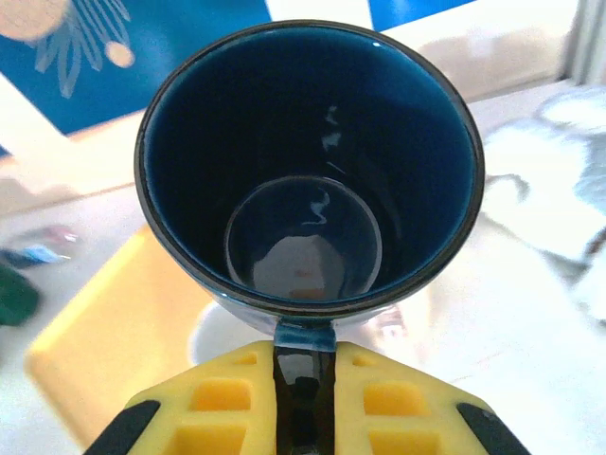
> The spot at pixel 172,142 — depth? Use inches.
Around 4.2in.
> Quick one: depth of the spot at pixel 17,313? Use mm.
Around 550mm.
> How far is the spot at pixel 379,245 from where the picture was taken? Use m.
Around 0.147m.
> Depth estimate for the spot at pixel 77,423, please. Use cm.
Around 42.6cm.
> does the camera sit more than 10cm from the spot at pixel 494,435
No.
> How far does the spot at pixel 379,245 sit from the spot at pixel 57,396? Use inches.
Around 19.6in.
